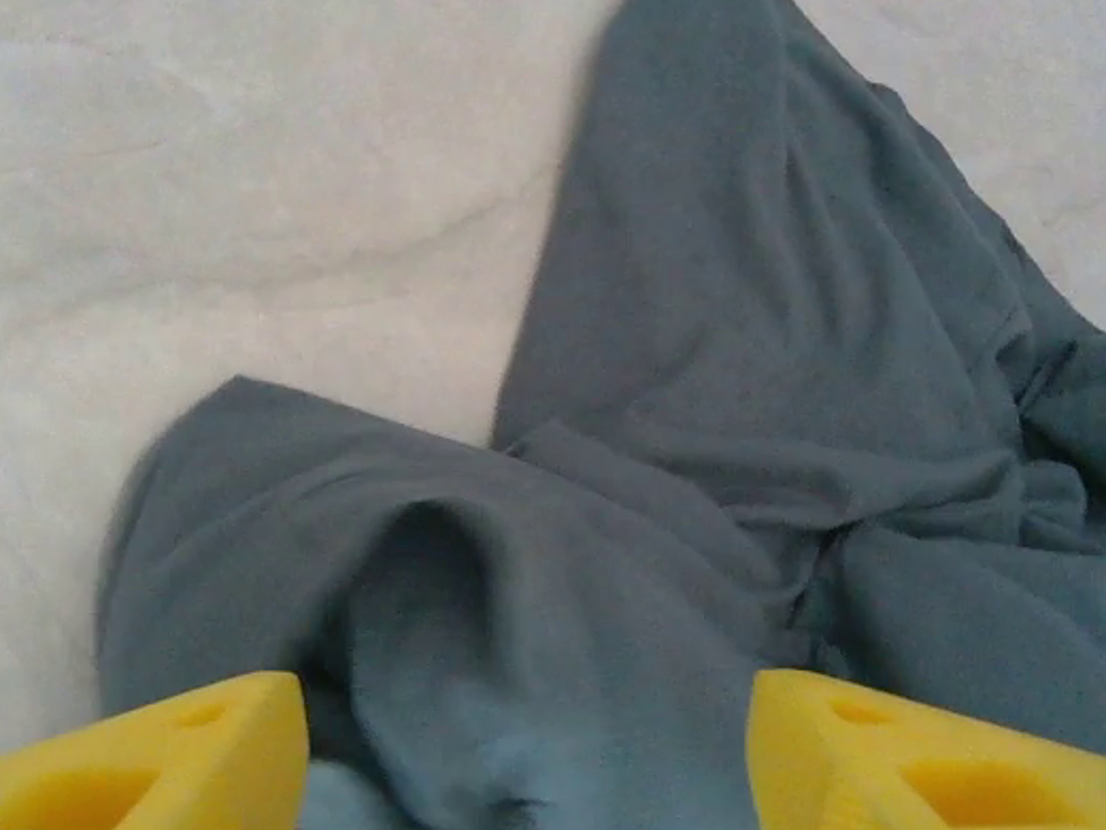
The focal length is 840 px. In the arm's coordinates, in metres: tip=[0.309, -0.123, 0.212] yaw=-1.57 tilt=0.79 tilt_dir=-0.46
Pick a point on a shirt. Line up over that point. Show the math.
Shirt: pixel (745, 375)
Going straight down, the gripper lands at: (306, 650)
Offset right in the picture ≈ 0.172 m
Offset up in the picture ≈ 0.098 m
Picture right, in the arm's axes = (cos(yaw), sin(yaw)) = (cos(-1.57), sin(-1.57)) = (0.001, -1.000)
Picture up, in the arm's axes = (-sin(yaw), cos(yaw)) = (1.000, 0.001)
Move = offset right * picture right + offset up * picture up = 0.172 * (0.001, -1.000) + 0.098 * (1.000, 0.001) = (0.098, -0.172) m
Target = tip + move = (0.309, -0.123) + (0.098, -0.172) = (0.407, -0.295) m
Distance to move = sqrt(0.098^2 + (-0.172)^2) = 0.198 m
Already lined up (within 0.02 m)? 0.198 >= 0.02, so no
